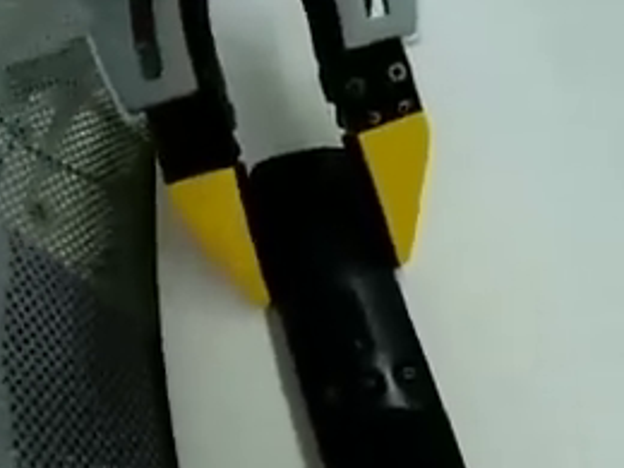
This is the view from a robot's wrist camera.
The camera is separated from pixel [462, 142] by 186 mm.
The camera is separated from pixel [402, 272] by 163 mm.
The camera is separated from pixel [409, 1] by 124 mm.
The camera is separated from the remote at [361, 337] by 136 mm.
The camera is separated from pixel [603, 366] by 138 mm.
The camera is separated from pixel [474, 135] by 187 mm.
